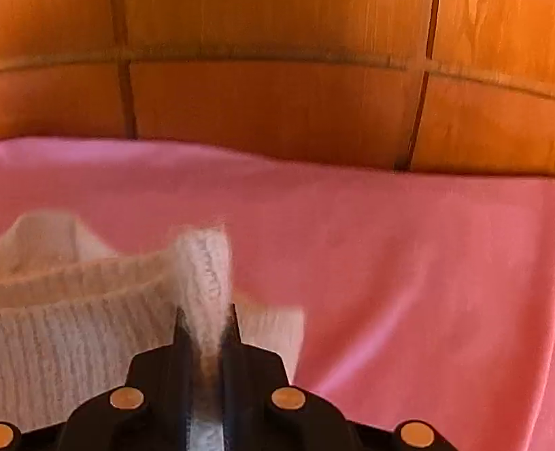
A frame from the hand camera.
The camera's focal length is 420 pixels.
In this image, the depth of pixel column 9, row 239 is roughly 36.2 cm.
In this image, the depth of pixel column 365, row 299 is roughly 36.1 cm.
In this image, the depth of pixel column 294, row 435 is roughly 7.4 cm.
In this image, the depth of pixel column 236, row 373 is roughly 9.2 cm.
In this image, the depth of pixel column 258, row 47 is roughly 50.7 cm.
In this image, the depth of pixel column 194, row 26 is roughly 48.4 cm.
